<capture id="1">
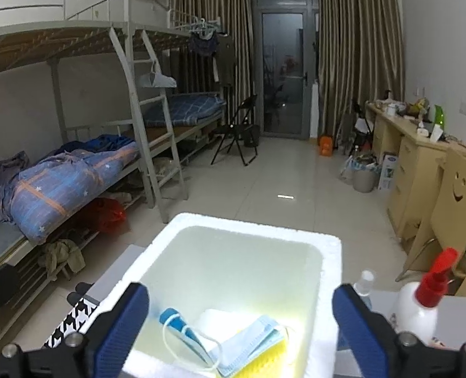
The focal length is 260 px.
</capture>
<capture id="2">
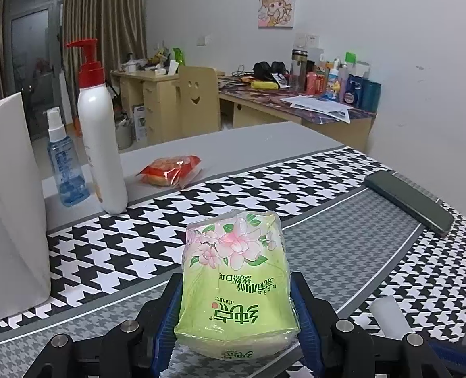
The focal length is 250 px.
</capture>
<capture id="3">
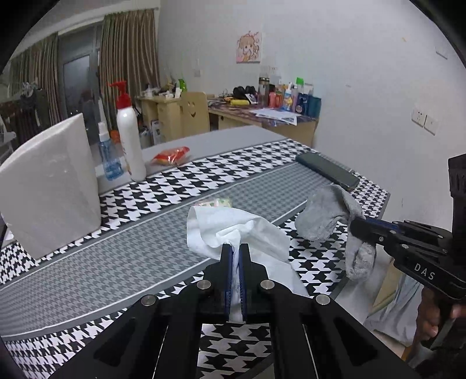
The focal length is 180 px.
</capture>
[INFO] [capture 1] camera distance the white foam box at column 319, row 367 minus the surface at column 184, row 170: -2.7 meters.
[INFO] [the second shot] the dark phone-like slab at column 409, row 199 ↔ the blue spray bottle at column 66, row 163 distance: 0.5 meters.
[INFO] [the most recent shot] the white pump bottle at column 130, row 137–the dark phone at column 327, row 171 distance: 0.4 meters.
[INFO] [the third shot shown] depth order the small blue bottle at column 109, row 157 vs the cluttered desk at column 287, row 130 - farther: The cluttered desk.
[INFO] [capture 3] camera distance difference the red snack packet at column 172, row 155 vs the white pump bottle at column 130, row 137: 0.1 meters.
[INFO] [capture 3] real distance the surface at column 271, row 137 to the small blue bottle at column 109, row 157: 0.5 meters.
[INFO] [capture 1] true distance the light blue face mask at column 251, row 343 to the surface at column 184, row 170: 2.7 meters.
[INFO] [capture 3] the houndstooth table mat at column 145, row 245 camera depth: 0.2 meters.
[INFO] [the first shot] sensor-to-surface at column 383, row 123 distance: 2.2 meters.
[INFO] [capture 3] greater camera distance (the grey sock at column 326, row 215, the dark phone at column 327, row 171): The dark phone.
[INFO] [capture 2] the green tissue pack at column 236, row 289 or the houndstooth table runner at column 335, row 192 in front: The green tissue pack.
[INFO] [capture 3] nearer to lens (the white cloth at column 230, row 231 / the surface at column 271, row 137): The white cloth at column 230, row 231.
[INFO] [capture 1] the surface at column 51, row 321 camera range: 1.1 meters.
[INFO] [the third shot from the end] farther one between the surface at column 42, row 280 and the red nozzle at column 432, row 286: The surface at column 42, row 280.
